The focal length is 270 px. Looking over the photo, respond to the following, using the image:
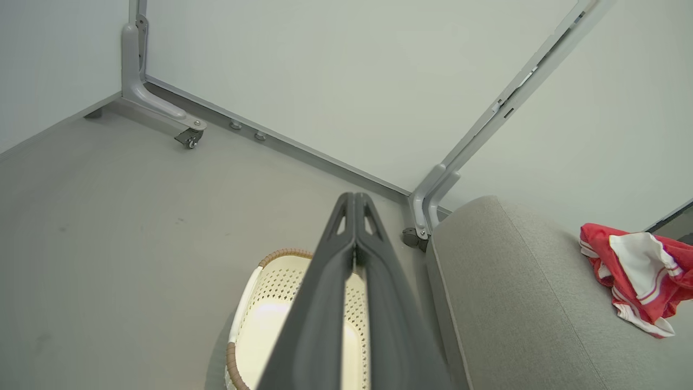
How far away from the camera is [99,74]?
0.55 m

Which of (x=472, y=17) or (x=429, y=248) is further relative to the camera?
(x=429, y=248)

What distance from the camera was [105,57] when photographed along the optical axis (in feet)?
1.78

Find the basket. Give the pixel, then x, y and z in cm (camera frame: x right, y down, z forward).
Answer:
(270, 303), at (-15.3, 23.7, 53.4)

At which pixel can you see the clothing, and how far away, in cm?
[639,271], 46.2 cm

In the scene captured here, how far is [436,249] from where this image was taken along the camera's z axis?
0.74 m

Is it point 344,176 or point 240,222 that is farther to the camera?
point 344,176

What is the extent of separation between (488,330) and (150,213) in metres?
0.73

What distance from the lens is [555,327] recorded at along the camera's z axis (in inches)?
16.64

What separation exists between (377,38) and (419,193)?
53.1 centimetres

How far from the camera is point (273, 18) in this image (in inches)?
25.71

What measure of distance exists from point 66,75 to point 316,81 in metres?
0.53

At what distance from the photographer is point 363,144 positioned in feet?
2.86

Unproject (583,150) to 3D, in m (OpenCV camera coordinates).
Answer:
(0.791, -0.120, 0.861)

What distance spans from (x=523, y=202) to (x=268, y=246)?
37.05 inches

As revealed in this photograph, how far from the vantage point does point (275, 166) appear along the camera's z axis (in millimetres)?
854

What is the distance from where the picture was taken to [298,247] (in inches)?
26.60

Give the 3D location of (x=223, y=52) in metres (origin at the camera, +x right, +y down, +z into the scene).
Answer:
(-0.331, -0.359, 0.704)

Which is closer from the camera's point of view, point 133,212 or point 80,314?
point 80,314
